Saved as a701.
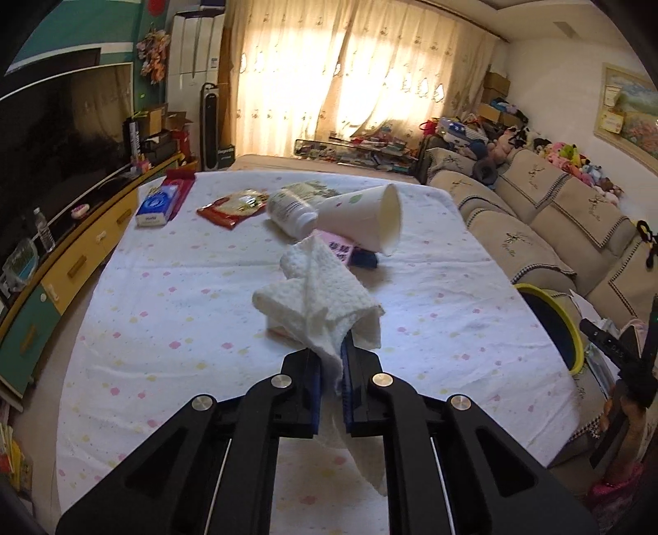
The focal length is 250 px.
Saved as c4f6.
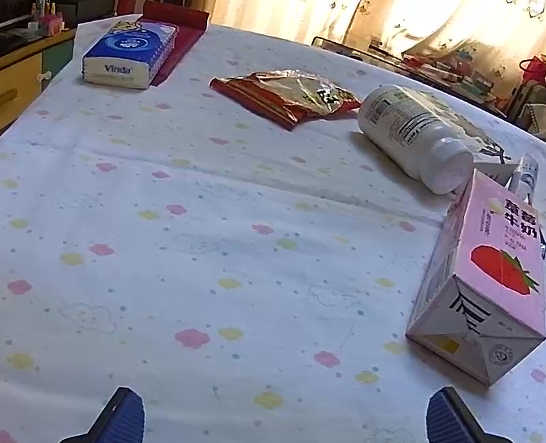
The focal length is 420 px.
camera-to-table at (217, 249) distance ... 180 millimetres
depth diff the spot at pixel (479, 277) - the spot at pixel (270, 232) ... -50 millimetres
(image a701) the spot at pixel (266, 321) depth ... 225 millimetres
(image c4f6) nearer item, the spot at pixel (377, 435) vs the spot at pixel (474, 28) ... the spot at pixel (377, 435)
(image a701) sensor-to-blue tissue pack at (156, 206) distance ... 304 millimetres
